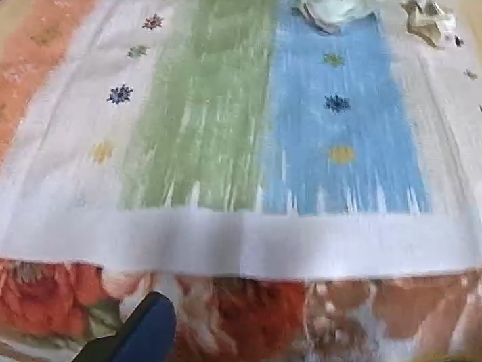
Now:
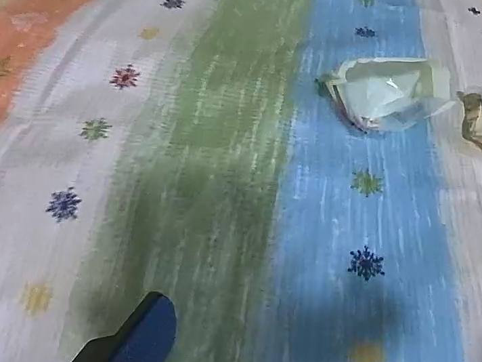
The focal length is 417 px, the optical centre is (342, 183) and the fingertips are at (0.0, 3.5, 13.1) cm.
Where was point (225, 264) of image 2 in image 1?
[238, 110]
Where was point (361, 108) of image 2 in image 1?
[325, 17]
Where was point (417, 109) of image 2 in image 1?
[370, 17]
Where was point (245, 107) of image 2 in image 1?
[242, 26]
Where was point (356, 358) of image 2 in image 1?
[334, 156]
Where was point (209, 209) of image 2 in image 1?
[223, 82]
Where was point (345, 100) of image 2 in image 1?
[313, 14]
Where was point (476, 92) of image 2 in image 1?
out of view
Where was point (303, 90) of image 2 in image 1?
[283, 13]
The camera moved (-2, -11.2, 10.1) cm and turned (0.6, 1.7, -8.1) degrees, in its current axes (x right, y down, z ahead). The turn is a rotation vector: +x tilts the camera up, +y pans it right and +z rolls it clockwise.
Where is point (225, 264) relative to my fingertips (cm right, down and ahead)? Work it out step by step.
In image 1: (238, 110)
Lens distortion: small
With the camera's turn undone = (238, 110) rotated by (-0.6, -1.7, 8.1) degrees = (236, 99)
Shift in y = 99 - 264 = -165 px
Pixels from centre = 99 - 183 = -84 px
Depth = (focal length * move down - pixels from centre * move ahead) / shift = (417 * (-11.2) - (-84) * 10.1) / (-165) = (-4670.4 - (-848.4)) / (-165) = -3822 / (-165) = 23.2 cm
Right of the camera ~ -6.8 cm
Down from the camera ~ 4.7 cm
Offset = (right, down, depth) - fingertips = (-6.8, 4.7, 23.2) - (0.0, 3.5, 13.1) = (-6.8, 1.2, 10.1) cm
Between the fingers? no
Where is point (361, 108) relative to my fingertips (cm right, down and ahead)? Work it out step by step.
In image 1: (325, 17)
Lens distortion: too large to triangulate
Depth by eye ~ 30.7 cm
Right of the camera = (x - centre x) * depth / focal length = (361 - 342) * 30.7 / 417 = 1.4 cm
Down from the camera = (y - centre y) * depth / focal length = (108 - 183) * 30.7 / 417 = -5.5 cm
Offset = (right, down, depth) - fingertips = (1.4, -5.5, 30.7) - (0.0, 3.5, 13.1) = (1.4, -9.0, 17.6) cm
Between the fingers? no
